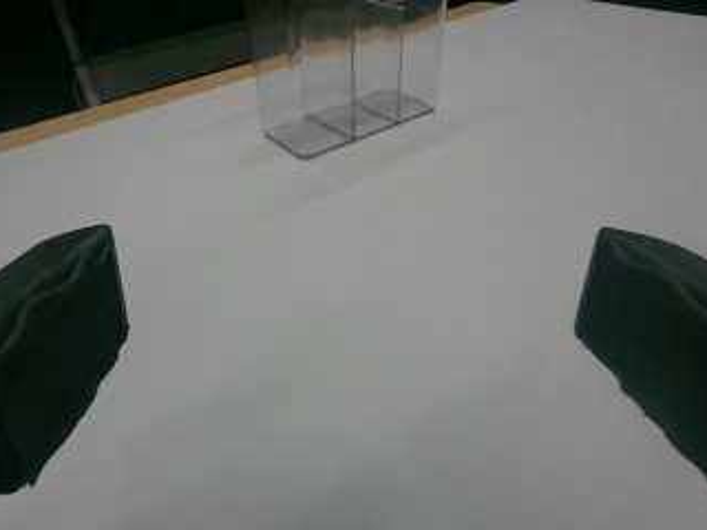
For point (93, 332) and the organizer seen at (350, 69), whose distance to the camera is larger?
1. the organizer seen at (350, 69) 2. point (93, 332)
1.
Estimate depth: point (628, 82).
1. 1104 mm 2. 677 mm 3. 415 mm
3.
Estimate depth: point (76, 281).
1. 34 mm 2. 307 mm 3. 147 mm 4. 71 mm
4.
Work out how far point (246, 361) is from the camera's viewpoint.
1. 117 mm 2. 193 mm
2.
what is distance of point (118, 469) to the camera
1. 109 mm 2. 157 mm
2.
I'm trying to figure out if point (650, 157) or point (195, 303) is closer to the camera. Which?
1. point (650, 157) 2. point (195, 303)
2.
